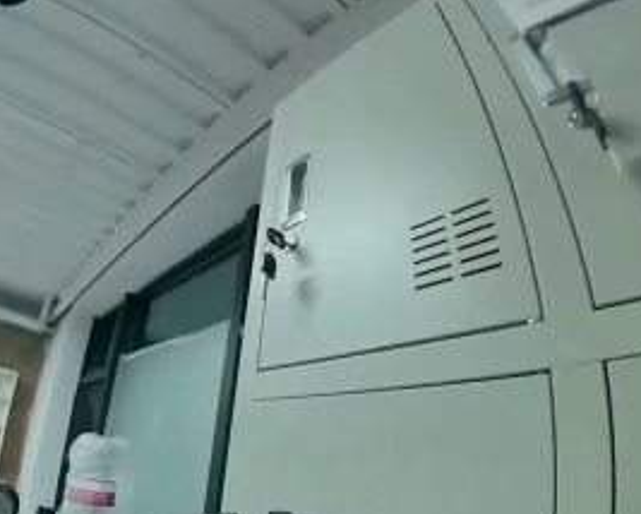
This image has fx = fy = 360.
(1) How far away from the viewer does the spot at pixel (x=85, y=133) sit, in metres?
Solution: approx. 1.830 metres
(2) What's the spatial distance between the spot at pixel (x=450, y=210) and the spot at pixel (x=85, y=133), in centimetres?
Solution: approx. 220.1 centimetres
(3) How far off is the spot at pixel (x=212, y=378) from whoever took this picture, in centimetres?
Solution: approx. 169.3 centimetres
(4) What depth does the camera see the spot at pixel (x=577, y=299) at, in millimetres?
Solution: approx. 207 millimetres
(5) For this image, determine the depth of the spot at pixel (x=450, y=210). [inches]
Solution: approx. 11.7 inches
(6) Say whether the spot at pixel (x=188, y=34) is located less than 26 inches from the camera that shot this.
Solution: no
